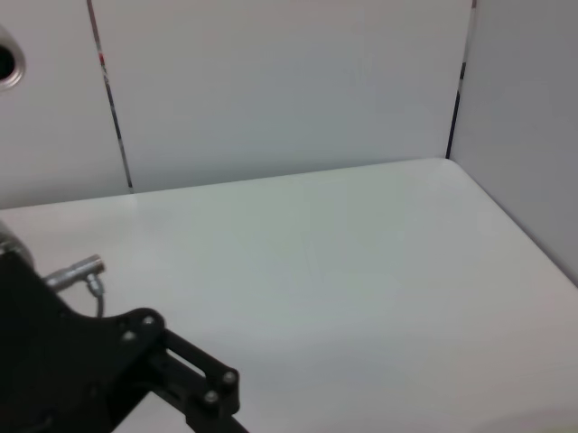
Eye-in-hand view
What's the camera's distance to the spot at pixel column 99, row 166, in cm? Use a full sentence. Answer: The estimated depth of the spot at pixel column 99, row 166 from the camera is 63.4 centimetres.
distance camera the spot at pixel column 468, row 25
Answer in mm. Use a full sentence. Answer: Relative to the camera, the spot at pixel column 468, row 25 sits at a depth of 621 millimetres.
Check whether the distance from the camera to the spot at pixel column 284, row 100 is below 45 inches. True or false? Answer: True
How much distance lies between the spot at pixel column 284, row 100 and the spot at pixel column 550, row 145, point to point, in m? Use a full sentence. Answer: The direct distance between the spot at pixel column 284, row 100 and the spot at pixel column 550, row 145 works out to 0.284 metres.
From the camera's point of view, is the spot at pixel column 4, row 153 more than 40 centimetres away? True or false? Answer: True
